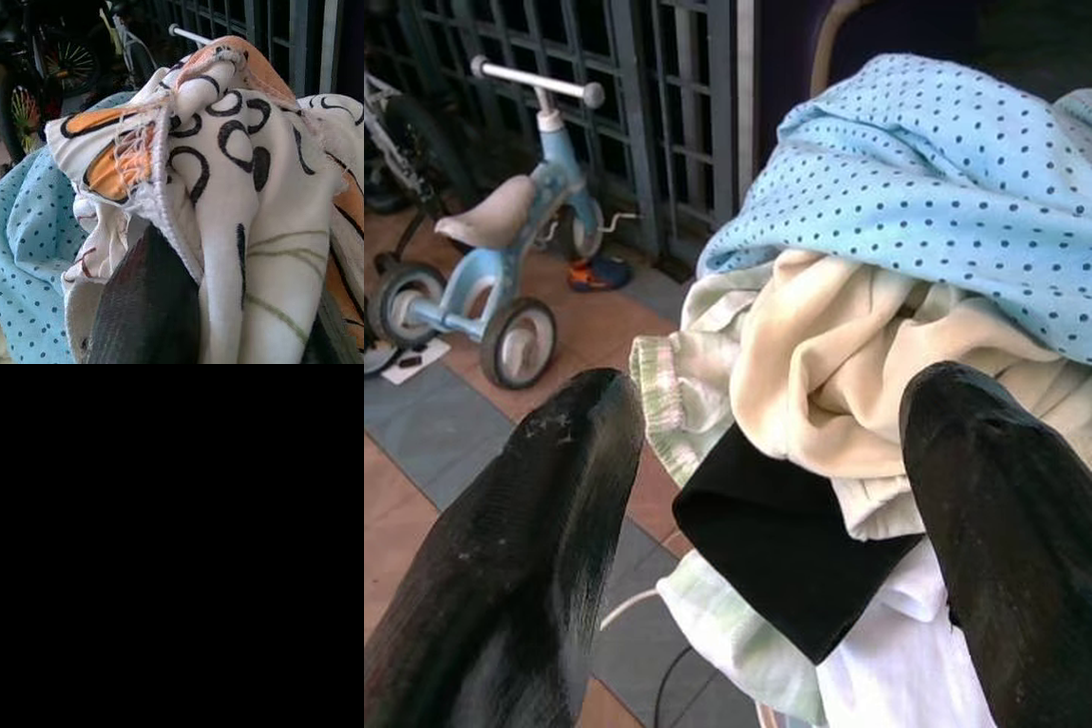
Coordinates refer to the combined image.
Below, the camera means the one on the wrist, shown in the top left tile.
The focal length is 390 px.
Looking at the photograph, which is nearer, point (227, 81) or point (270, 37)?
point (227, 81)

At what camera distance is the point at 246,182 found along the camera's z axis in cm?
6.8

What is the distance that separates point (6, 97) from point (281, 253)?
4.382 ft

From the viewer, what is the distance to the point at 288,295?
0.06m

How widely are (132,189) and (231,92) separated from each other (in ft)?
0.10

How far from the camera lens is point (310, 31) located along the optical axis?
39.19 inches

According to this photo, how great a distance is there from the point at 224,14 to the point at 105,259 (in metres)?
1.28

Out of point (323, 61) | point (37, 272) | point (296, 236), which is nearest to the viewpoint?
point (296, 236)

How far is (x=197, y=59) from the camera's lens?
91mm

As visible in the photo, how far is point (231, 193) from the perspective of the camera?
0.217ft

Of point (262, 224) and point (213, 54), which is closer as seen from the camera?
point (262, 224)

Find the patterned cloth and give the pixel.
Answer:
(250, 194)

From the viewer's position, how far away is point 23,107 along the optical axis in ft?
4.38

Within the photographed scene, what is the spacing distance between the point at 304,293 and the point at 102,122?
4.9cm

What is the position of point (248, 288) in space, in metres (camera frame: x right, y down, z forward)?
(0.011, 0.017, 0.063)

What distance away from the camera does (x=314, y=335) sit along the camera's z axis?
0.06m

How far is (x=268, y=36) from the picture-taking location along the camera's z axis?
109.6 centimetres

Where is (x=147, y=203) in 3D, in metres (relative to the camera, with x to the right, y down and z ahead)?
(-0.006, 0.004, 0.067)
